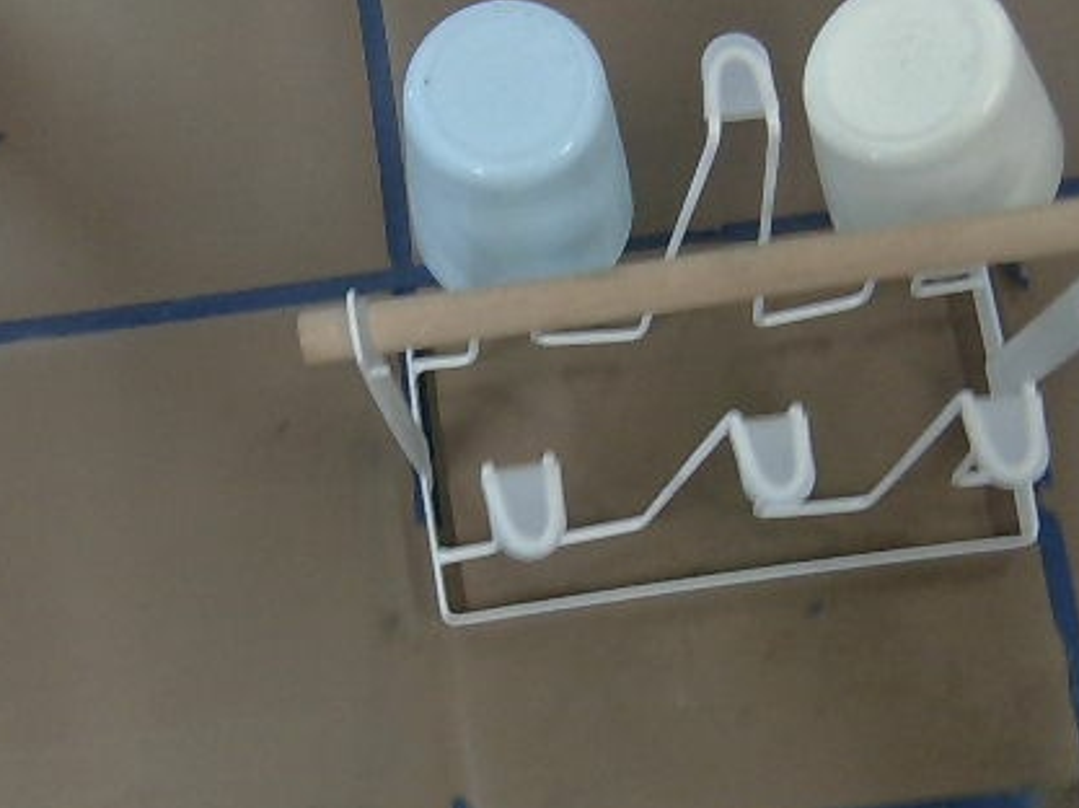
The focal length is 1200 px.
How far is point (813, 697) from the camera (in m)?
0.460
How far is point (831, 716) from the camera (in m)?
0.459
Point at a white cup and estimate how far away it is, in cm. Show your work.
Location: (521, 198)
Edge pixels: (408, 154), (616, 126)
Span in pixels = √((616 − 408)² + (154 − 126)²) = 210 px
Actual span ≈ 5.8 cm
Distance = focal length × actual span ÷ span in pixels = 1200 × 5.8 ÷ 210 = 33.1 cm
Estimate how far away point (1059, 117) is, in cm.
48.7
